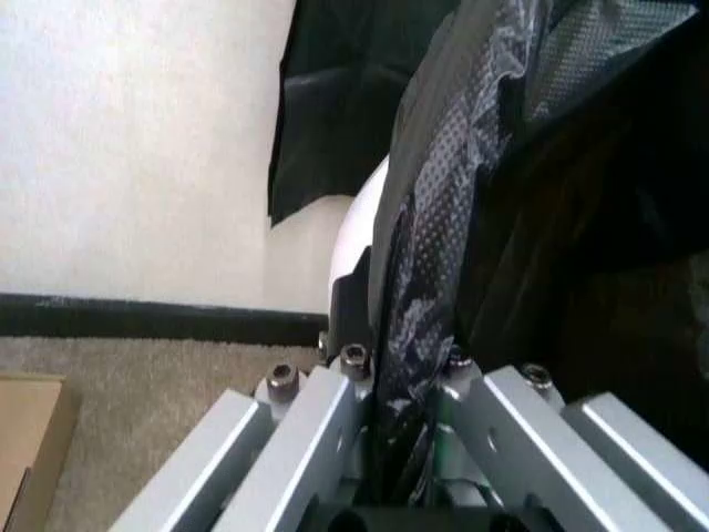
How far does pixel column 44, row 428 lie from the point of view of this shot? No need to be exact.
13in
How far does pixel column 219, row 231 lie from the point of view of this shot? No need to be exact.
16in
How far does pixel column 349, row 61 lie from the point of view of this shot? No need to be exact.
11in
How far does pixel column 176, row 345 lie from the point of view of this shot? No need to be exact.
19in
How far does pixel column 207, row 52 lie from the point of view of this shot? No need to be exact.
12in
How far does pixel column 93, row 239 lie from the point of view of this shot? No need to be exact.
15in
